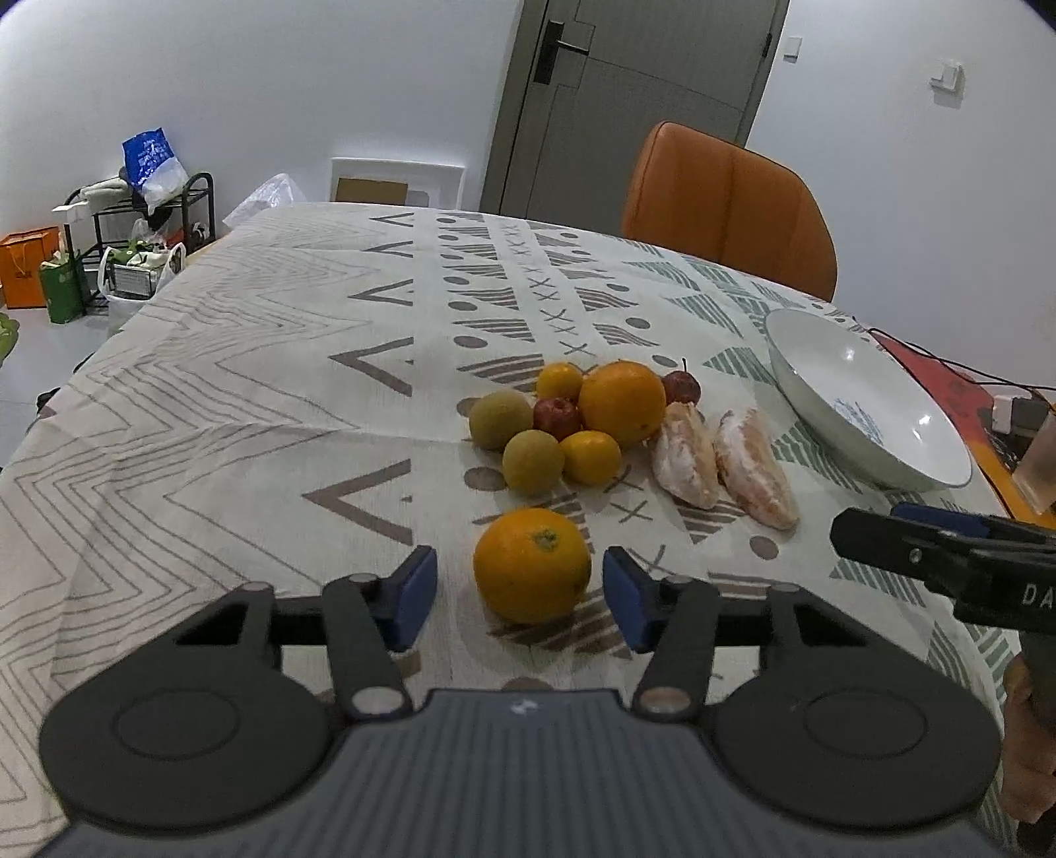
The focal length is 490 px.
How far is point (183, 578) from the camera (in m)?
0.135
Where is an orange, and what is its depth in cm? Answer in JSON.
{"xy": [533, 558], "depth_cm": 14.5}
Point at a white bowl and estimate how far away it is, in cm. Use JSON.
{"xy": [856, 397], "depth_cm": 34.9}
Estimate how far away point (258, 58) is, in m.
1.070
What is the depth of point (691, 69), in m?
1.260
